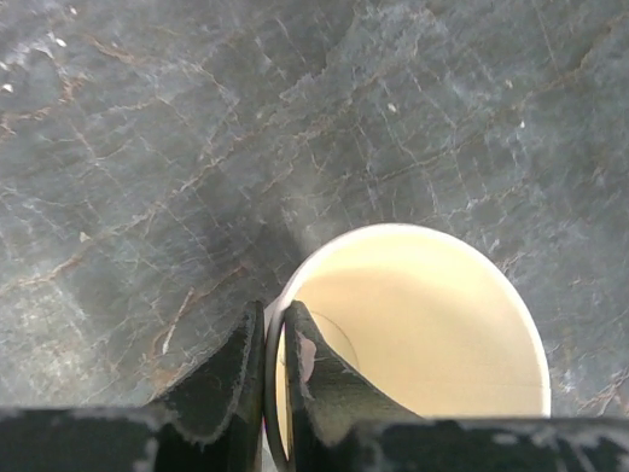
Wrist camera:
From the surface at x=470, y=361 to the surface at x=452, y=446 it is 15.1 centimetres.
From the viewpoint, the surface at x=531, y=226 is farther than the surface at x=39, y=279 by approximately 7.5 centimetres.
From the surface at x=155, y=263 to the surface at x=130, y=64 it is 9.5 centimetres.
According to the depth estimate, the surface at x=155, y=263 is 24.6 centimetres from the camera.
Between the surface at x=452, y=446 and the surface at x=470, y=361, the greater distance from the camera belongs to the surface at x=470, y=361.
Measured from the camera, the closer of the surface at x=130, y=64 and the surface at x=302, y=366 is the surface at x=302, y=366.
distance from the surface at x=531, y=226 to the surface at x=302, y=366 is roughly 24.8 centimetres
